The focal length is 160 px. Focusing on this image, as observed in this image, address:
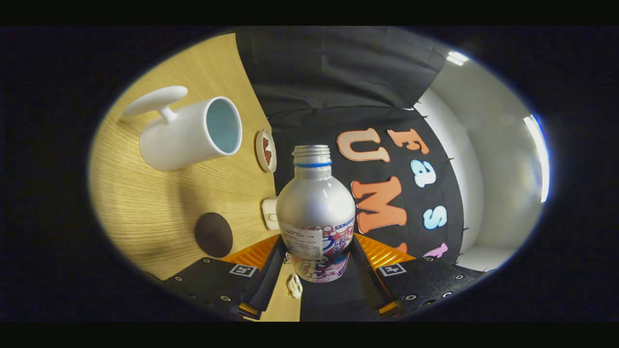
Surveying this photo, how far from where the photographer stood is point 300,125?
950 millimetres

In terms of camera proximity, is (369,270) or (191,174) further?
(191,174)

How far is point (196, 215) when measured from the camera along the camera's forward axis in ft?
0.536

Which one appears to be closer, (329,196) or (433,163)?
(329,196)

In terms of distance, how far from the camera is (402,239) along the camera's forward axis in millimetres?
778

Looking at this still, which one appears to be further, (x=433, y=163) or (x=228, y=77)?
(x=433, y=163)

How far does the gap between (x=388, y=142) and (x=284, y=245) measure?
1.008m

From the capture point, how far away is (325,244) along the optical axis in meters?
0.106

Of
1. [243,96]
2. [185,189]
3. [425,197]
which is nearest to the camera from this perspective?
[185,189]

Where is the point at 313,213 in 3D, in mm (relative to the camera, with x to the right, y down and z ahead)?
(-1, 24, 100)

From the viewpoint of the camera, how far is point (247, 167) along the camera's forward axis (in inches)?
16.44

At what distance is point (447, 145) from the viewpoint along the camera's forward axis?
3.448ft

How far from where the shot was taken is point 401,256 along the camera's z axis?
0.088 m

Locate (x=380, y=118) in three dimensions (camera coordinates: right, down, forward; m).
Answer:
(0.468, -0.504, 0.968)

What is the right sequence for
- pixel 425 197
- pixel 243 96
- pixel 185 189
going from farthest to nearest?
1. pixel 425 197
2. pixel 243 96
3. pixel 185 189

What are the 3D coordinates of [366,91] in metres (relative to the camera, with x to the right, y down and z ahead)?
(0.336, -0.665, 0.832)

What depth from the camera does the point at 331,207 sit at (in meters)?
0.103

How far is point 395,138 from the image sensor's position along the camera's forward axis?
0.934 m

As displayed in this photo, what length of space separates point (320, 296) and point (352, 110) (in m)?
1.367

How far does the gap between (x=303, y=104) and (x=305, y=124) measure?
0.154 metres

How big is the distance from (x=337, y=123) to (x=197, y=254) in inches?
40.35

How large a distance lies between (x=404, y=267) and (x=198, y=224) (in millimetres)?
230

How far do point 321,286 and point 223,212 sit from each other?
0.796 metres
